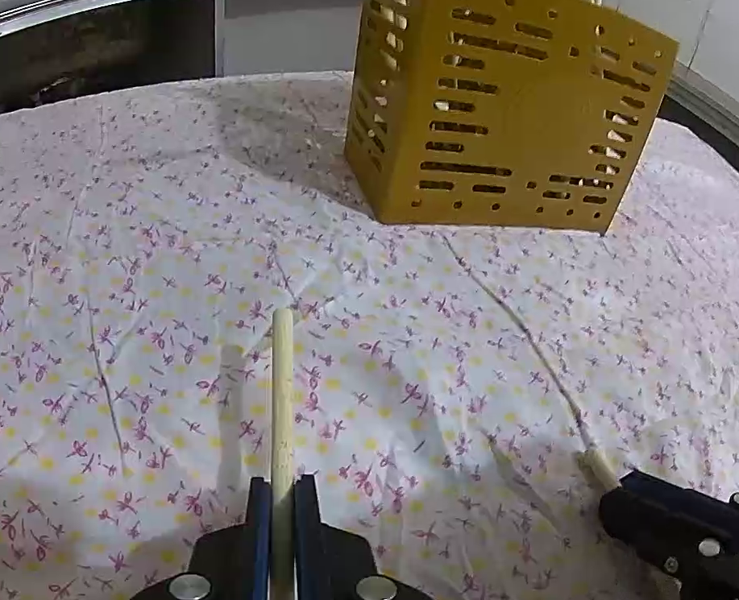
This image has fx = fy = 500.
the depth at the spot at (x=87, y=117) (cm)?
27.8 cm
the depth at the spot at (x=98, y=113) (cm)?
28.3 cm
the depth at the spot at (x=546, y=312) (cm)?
21.4 cm
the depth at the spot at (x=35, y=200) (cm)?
20.8 cm
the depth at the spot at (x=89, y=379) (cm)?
14.5 cm
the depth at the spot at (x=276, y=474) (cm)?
11.9 cm
